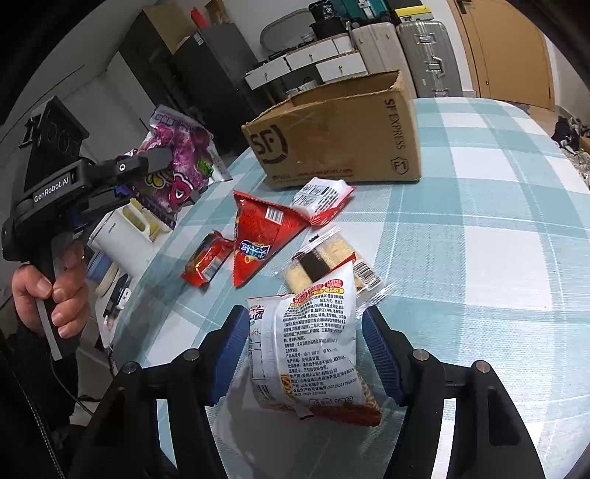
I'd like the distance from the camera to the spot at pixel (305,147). About 0.235 m.
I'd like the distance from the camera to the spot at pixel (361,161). About 0.219 m.
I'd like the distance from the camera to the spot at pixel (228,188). About 0.428 m.
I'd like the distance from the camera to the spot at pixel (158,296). About 0.288 m.
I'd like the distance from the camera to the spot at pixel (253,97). About 1.696 m.
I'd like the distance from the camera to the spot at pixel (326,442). About 0.103 m.
